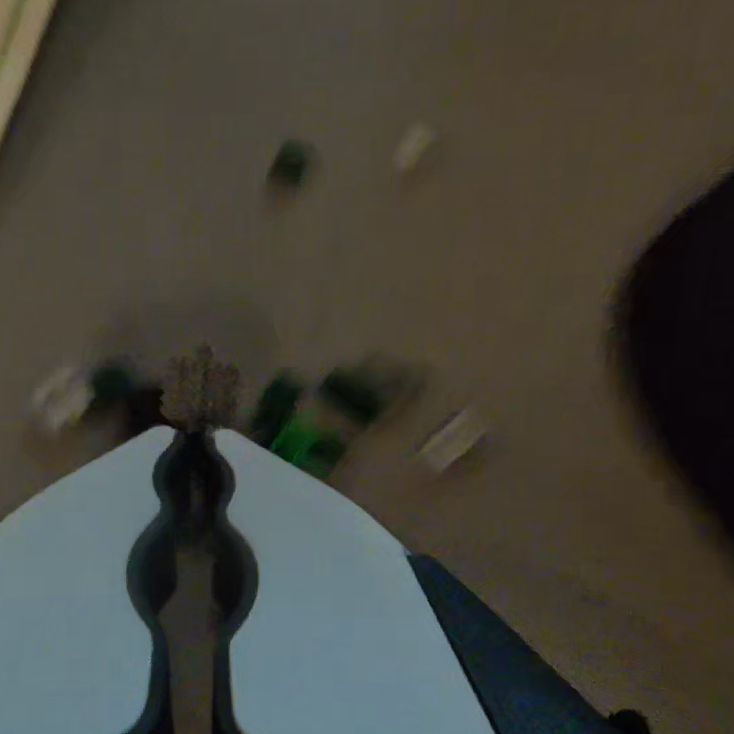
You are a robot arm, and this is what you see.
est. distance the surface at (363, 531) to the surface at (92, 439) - 103 mm
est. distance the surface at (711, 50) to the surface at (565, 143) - 47 mm
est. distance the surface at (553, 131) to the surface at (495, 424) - 82 mm
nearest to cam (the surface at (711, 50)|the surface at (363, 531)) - the surface at (363, 531)
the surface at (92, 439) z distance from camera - 174 mm
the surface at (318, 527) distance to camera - 99 mm
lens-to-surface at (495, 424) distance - 196 mm
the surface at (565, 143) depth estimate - 221 mm
